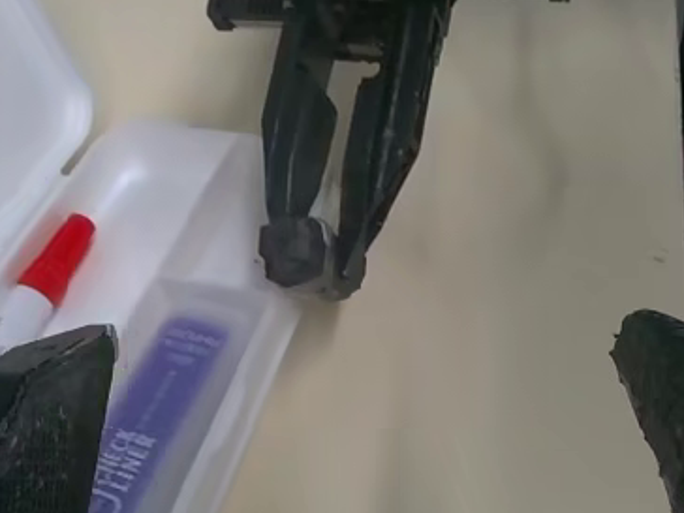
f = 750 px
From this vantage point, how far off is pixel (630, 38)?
roughly 14.1 inches
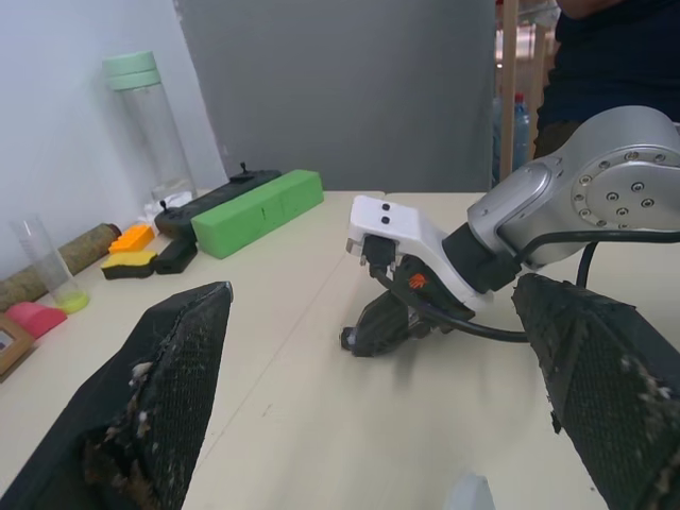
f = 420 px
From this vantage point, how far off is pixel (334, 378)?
roughly 14.6 inches
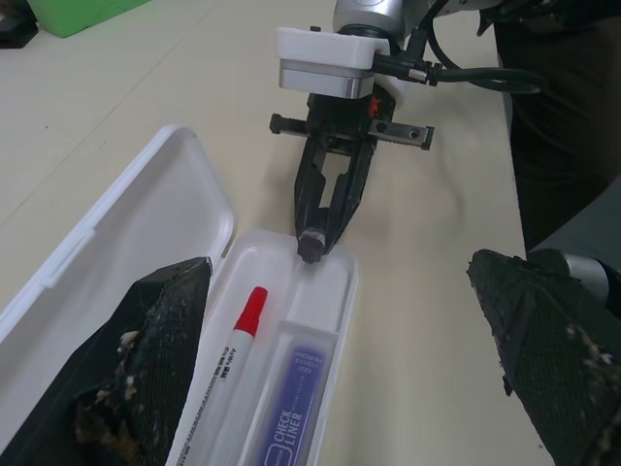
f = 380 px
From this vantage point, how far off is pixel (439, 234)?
roughly 12.2 inches
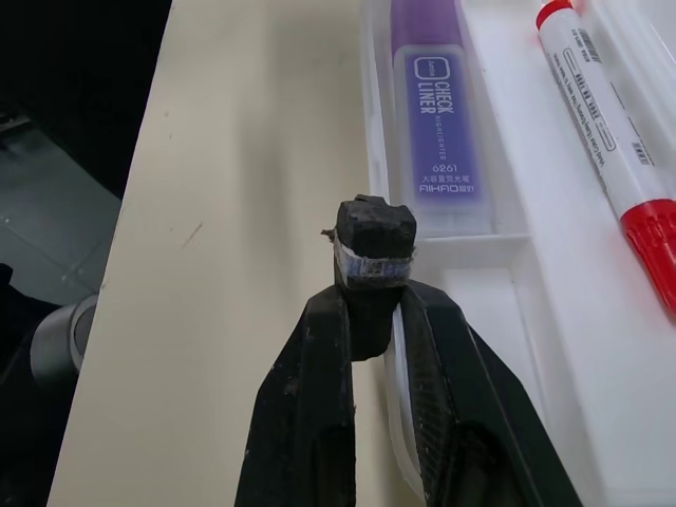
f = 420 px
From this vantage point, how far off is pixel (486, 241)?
roughly 4.9 inches
